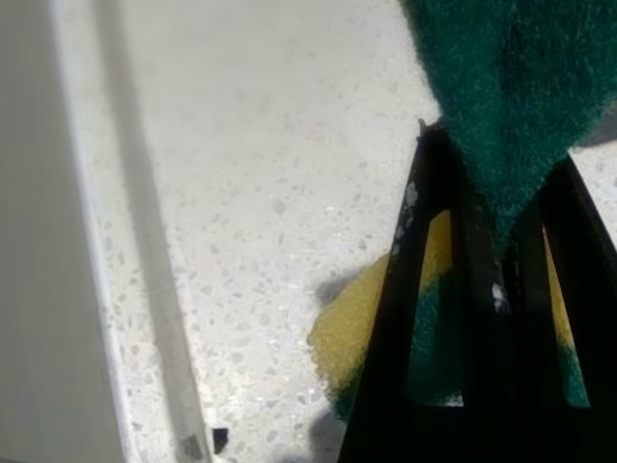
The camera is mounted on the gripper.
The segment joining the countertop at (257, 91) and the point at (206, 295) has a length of 8.8 cm.
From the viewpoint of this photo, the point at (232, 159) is 34.5 cm away.
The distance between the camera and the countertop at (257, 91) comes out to 35.5 cm.
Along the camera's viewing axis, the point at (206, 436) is 30.5 cm out.
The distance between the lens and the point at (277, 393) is 31.2 cm.
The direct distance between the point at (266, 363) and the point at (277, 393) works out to 1.2 cm.
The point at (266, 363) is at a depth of 31.6 cm.
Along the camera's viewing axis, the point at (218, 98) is 35.6 cm out.
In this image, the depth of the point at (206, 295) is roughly 32.7 cm.
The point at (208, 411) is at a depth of 31.2 cm.
